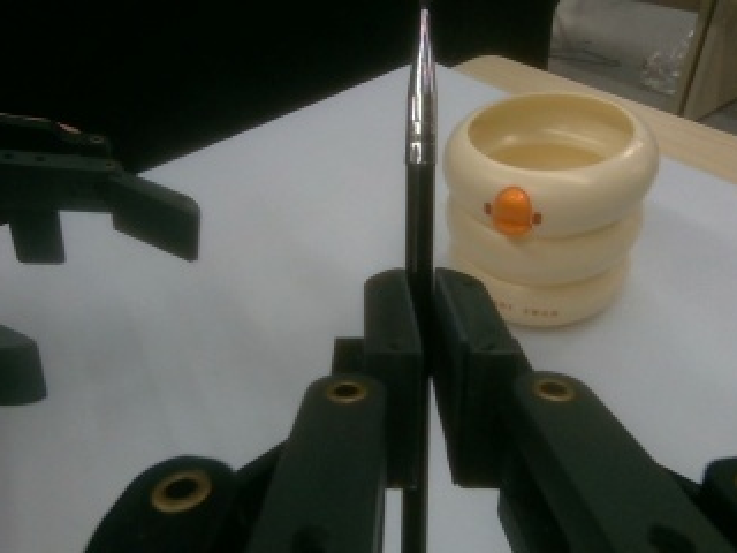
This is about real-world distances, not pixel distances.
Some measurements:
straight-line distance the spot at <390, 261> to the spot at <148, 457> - 18.2 cm
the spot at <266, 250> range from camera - 36.1 cm
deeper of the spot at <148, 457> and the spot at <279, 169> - The spot at <279, 169>
